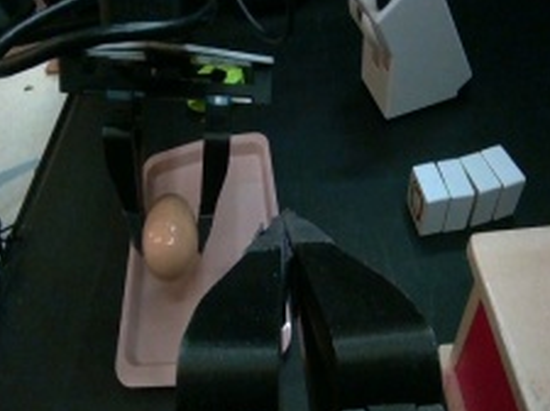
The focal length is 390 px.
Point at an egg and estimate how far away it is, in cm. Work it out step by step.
Pixel: (169, 233)
Opposite edges: (143, 237), (196, 237)
Apparent size = 196 - 143 = 53 px
True size: about 4.4 cm
Depth = focal length * true size / apparent size = 390 * 4.4 / 53 = 32.4 cm
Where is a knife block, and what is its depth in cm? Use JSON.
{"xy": [414, 55], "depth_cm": 40.1}
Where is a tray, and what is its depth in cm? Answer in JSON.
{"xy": [157, 316], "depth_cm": 33.7}
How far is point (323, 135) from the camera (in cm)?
45.0
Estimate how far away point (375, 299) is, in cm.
8.9
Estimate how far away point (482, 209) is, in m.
0.346
